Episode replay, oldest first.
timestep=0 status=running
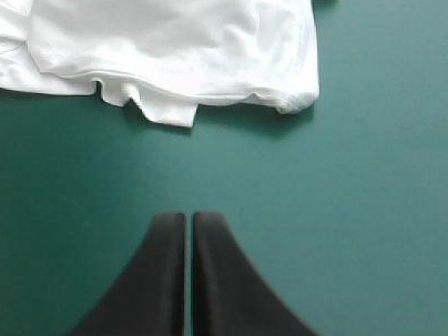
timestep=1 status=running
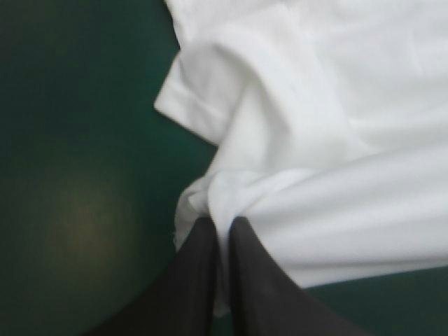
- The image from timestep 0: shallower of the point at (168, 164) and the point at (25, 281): the point at (25, 281)
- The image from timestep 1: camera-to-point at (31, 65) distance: 21.9 cm
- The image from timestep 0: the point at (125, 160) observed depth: 33.9 cm
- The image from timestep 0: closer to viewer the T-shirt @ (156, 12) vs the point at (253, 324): the point at (253, 324)
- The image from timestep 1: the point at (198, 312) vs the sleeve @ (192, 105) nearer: the point at (198, 312)
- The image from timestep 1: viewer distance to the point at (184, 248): 9.3 cm
